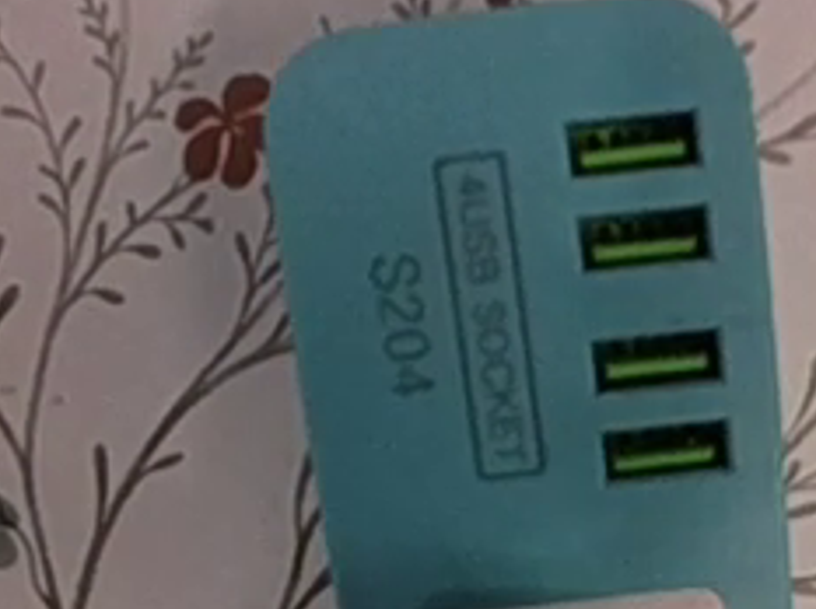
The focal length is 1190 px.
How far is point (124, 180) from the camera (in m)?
0.147
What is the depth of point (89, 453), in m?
0.155
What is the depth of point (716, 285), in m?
0.117
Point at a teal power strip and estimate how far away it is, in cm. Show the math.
Position in the image: (520, 229)
Edge pixels: (333, 567), (783, 524)
Apparent size = √((783 - 333)² + (567 - 524)²) = 452 px
Real size ≈ 4.7 cm
Depth = focal length × real size / apparent size = 1190 × 4.7 / 452 = 12.4 cm
